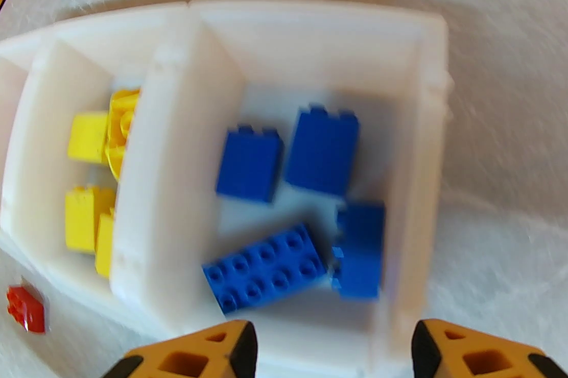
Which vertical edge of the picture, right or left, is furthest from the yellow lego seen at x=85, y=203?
Right.
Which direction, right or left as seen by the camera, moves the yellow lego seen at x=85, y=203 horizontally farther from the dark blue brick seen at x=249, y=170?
Left.
